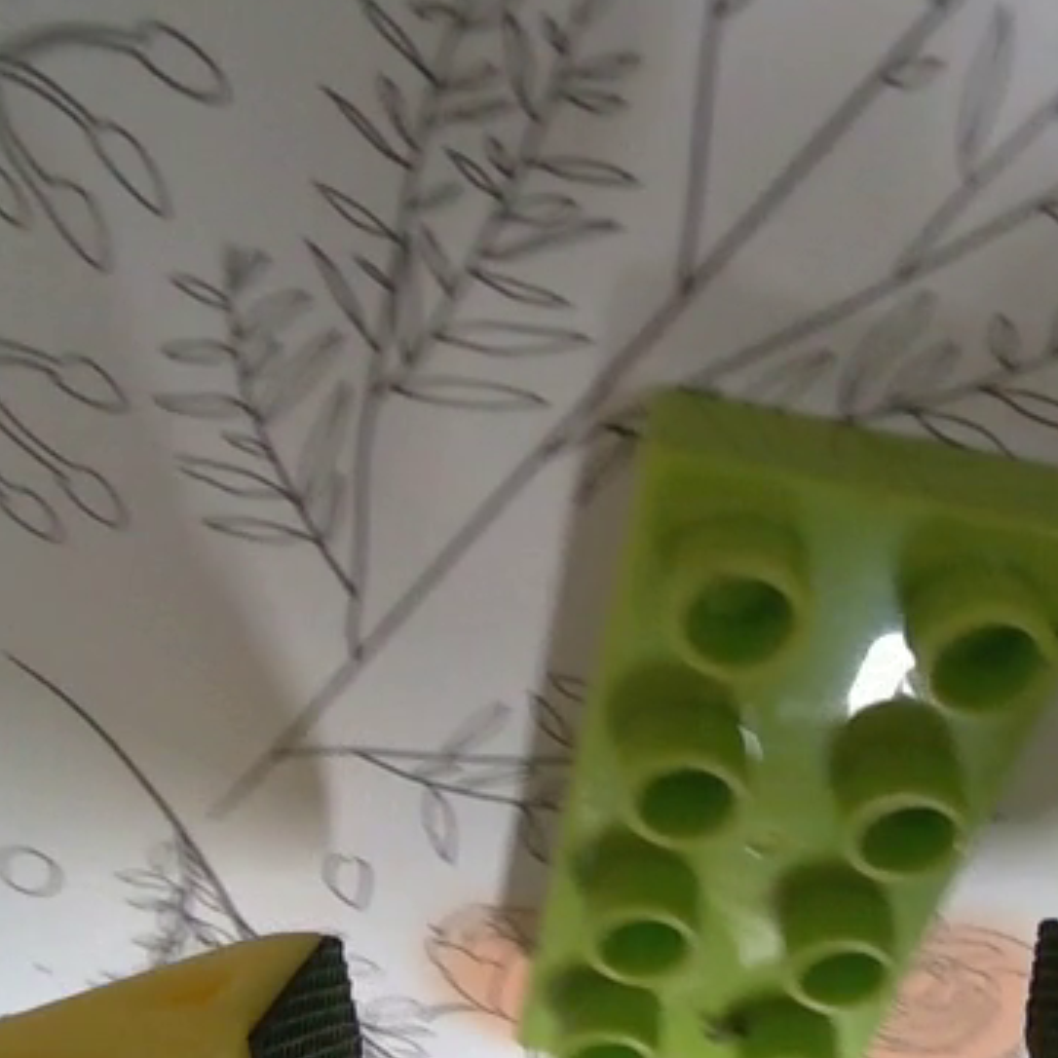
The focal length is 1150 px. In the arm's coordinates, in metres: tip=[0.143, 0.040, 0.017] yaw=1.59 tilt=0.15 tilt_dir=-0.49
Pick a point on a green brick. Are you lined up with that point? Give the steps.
Green brick: pixel (770, 813)
Where the gripper would land: (692, 977)
Error right in the image ≈ 0.006 m
Error up in the image ≈ 0.014 m
Image right, in the arm's axes = (cos(yaw), sin(yaw)) = (cos(1.59), sin(1.59)) = (-0.019, 1.000)
Image up, in the arm's axes = (-sin(yaw), cos(yaw)) = (-1.000, -0.019)
Move = error right · image right + error up · image up = 0.006 · (-0.019, 1.000) + 0.014 · (-1.000, -0.019) = (-0.014, 0.006) m
Target = tip + move = (0.143, 0.040) + (-0.014, 0.006) = (0.129, 0.046) m
Length of the move = √((-0.014)² + 0.006²) = 0.015 m
Lined up (within 0.02 m)? 0.015 < 0.02, so yes
